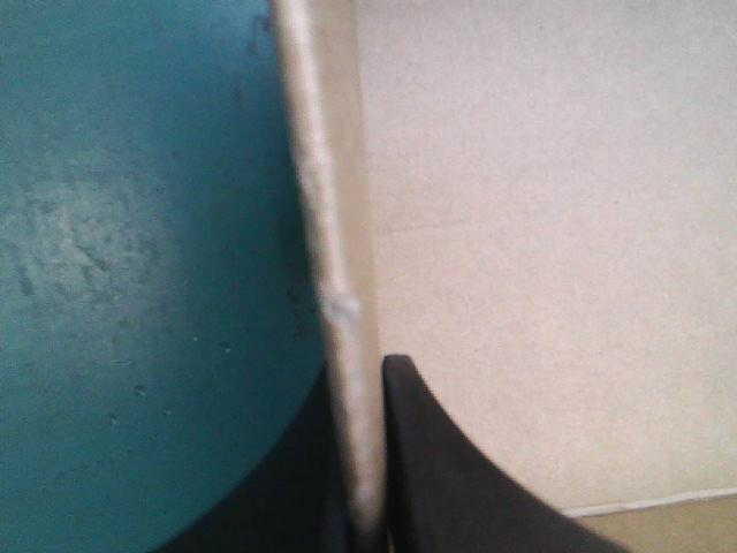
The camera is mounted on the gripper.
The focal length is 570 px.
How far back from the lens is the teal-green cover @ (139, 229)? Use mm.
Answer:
159
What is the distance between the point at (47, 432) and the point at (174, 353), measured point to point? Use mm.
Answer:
48
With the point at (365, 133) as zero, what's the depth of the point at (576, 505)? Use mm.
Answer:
27
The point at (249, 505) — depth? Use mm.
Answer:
68
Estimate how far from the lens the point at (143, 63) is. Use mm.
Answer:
147
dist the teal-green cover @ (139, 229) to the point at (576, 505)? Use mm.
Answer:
155
